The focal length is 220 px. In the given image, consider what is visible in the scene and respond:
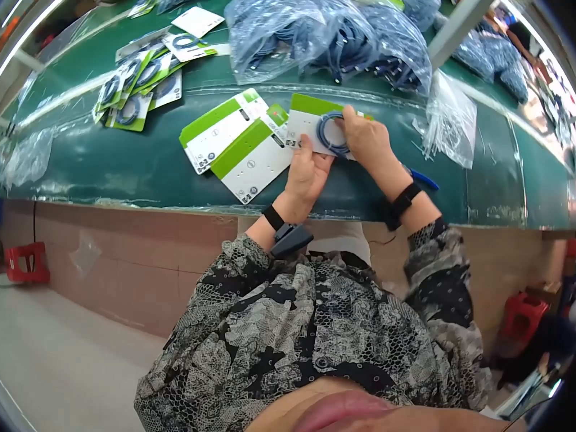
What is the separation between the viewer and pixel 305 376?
6.56 inches

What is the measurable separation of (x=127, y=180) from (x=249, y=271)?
0.36 m

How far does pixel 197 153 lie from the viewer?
0.40m

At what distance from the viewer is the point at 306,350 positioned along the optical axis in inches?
7.89

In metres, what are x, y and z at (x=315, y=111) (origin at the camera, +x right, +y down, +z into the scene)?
(0.051, -0.185, 0.362)

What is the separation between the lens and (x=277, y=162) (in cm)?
41.5

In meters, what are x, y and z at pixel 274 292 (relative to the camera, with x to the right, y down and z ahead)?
(-0.017, 0.104, 0.289)

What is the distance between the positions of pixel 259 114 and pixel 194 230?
88.2cm

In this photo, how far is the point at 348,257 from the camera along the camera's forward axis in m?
0.52

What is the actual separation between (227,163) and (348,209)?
24.9 cm

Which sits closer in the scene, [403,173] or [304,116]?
[403,173]

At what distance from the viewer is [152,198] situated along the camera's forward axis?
1.385ft

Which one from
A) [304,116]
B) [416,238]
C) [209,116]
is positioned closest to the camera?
[416,238]

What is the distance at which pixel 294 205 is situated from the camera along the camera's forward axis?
1.239 ft

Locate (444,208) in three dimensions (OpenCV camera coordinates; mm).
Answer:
(366, -16, 422)

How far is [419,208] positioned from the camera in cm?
31.8

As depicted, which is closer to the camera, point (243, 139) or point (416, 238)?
point (416, 238)

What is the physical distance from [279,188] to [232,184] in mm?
91

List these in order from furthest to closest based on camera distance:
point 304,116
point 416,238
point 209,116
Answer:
point 209,116, point 304,116, point 416,238

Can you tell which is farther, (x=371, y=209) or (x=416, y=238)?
(x=371, y=209)

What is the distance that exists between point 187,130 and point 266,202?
229 millimetres

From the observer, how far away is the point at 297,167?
37.3 centimetres

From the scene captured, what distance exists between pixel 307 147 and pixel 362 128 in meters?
0.10
